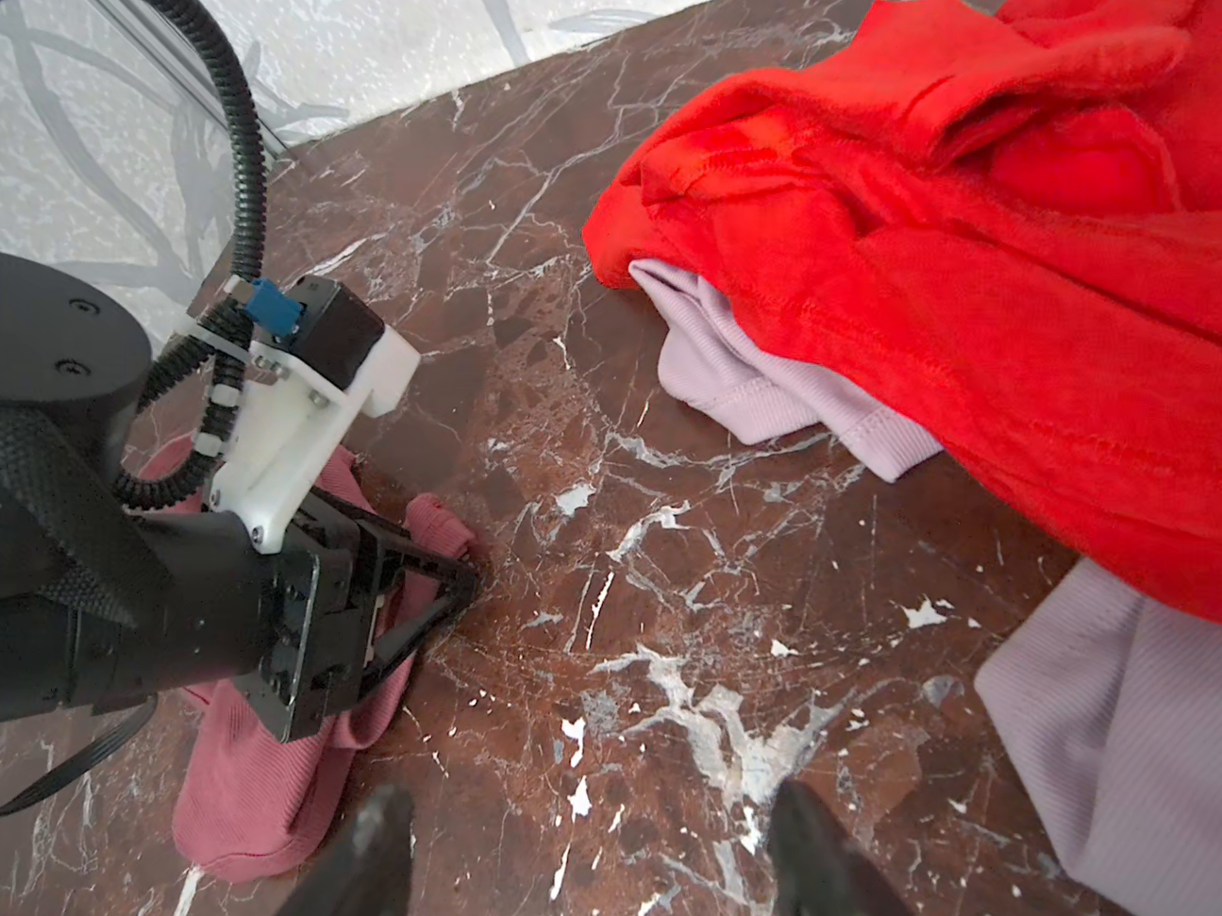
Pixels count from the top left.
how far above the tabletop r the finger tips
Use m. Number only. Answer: 0.152
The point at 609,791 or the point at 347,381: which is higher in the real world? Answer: point at 347,381
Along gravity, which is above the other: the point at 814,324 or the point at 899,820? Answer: point at 814,324
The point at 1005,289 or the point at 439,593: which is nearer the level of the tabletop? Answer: point at 439,593
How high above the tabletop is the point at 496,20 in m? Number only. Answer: 0.022
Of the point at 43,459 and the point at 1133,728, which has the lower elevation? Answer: point at 1133,728
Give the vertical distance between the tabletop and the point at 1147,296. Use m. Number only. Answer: 0.089
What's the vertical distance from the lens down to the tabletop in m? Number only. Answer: 0.246
